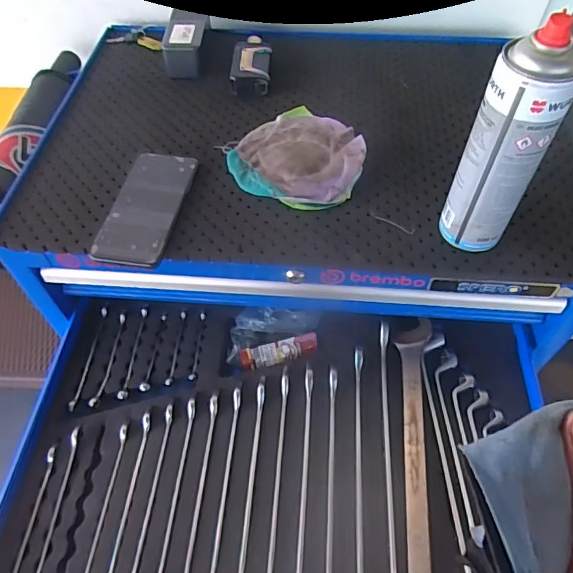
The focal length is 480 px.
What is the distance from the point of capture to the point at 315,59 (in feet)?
2.249

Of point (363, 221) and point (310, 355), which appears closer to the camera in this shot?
point (363, 221)

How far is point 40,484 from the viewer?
524 millimetres

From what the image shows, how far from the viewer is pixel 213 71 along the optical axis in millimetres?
690

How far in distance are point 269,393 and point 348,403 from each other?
0.095 meters

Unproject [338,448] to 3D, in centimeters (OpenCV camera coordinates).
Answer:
(5.8, 18.3, 54.1)

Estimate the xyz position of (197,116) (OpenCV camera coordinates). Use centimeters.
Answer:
(-11.9, -22.7, 64.2)

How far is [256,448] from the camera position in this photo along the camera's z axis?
21.54 inches

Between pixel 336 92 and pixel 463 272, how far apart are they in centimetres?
32.6

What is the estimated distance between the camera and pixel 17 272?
54.9 centimetres

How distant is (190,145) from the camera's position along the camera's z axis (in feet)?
1.991

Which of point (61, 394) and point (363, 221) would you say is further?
point (61, 394)

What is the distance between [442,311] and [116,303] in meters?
0.432

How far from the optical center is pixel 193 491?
522 mm

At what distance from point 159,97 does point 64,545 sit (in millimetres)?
560

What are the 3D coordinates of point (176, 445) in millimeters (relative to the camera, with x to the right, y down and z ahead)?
(-125, 181, 547)

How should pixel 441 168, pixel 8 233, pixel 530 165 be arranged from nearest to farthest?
pixel 530 165
pixel 8 233
pixel 441 168

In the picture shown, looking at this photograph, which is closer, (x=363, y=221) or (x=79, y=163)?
(x=363, y=221)

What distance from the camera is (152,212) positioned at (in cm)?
52.2

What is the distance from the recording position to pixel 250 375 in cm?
60.8

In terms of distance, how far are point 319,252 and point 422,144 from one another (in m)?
0.226

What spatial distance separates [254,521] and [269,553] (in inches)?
1.34

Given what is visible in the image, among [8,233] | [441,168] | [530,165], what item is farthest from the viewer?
[441,168]
